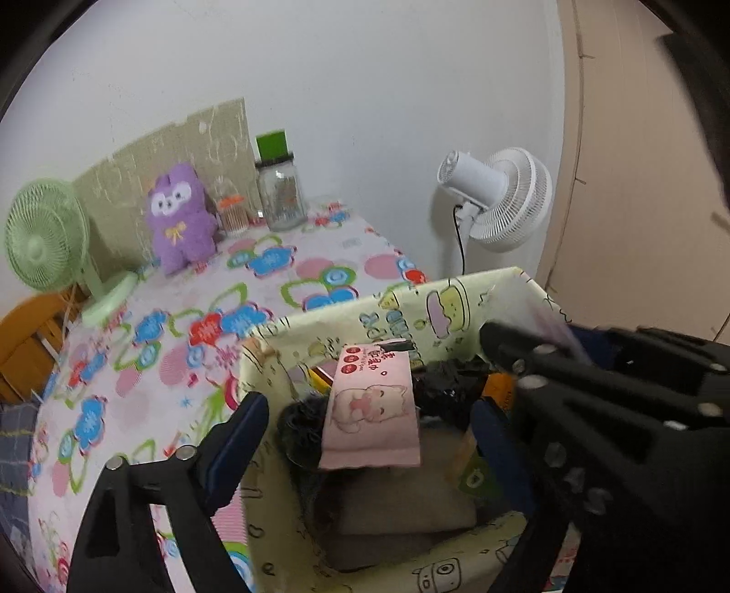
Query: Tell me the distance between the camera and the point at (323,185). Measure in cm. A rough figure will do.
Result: 60
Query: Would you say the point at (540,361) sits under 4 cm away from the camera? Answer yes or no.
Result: no
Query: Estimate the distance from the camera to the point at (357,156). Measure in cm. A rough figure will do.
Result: 58
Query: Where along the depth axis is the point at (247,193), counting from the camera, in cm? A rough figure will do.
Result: 53
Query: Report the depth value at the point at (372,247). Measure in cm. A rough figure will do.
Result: 41
